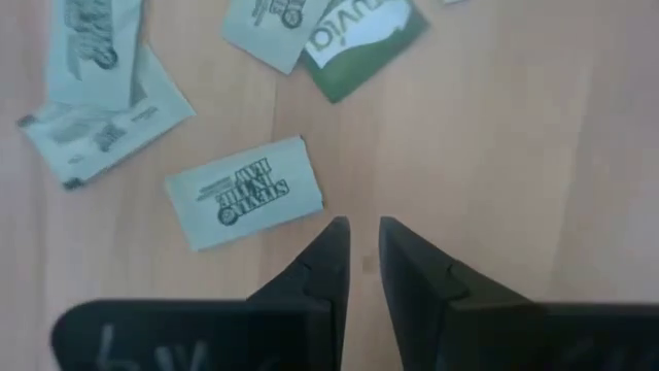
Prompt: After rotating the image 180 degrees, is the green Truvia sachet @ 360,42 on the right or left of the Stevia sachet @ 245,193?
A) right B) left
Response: B

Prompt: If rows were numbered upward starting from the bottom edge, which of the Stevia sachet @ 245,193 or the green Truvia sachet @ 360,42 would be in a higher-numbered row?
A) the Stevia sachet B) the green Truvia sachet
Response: B

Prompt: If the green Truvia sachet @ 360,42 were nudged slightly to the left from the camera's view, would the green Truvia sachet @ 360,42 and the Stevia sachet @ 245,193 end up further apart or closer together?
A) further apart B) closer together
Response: B

